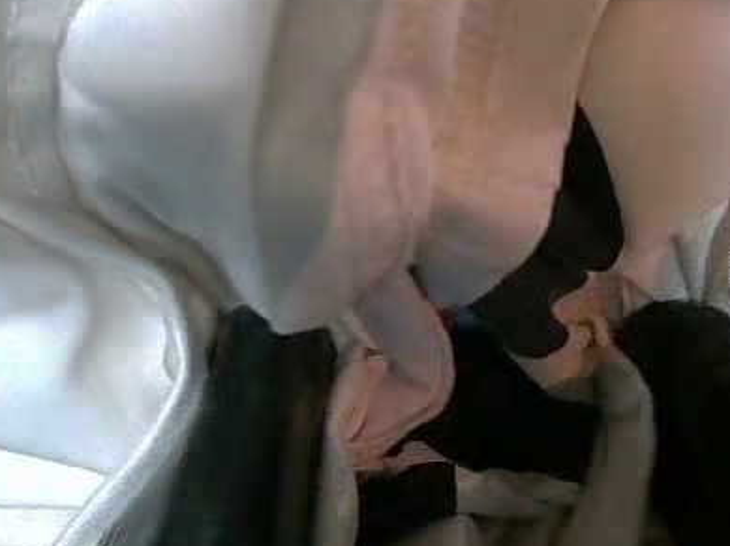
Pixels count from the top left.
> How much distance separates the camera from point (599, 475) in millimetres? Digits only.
83
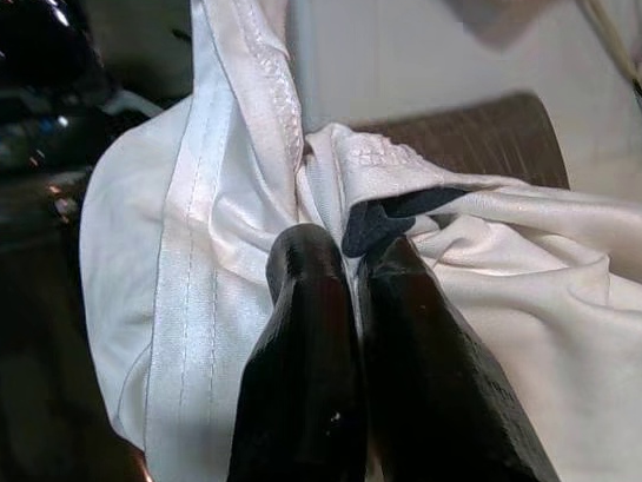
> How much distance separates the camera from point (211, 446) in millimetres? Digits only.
97
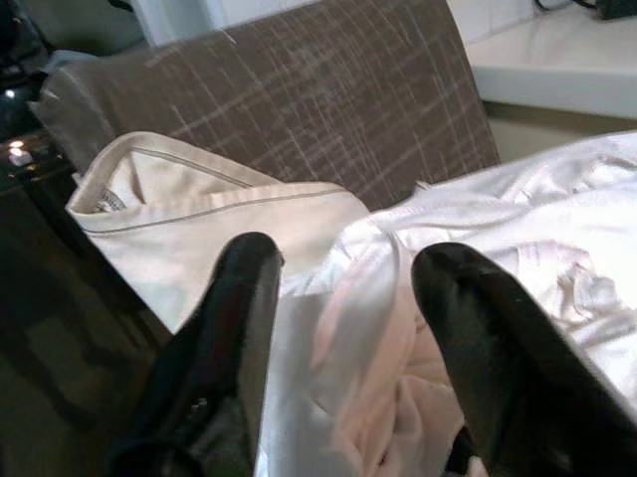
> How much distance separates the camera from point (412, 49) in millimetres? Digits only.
347
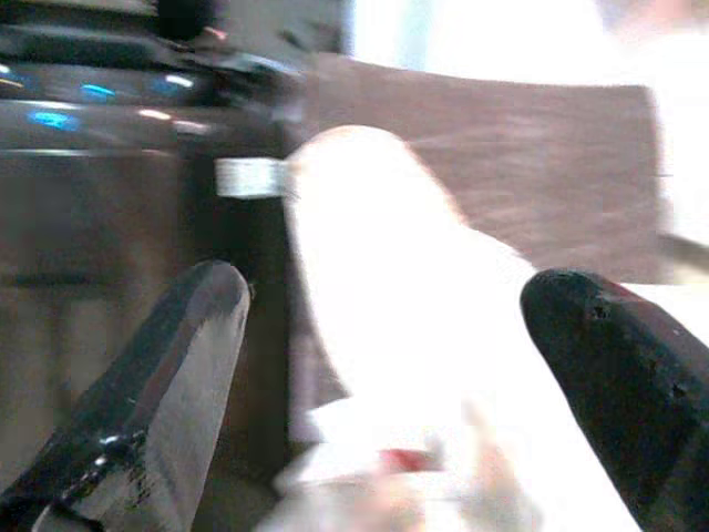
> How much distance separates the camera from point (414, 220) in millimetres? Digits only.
303
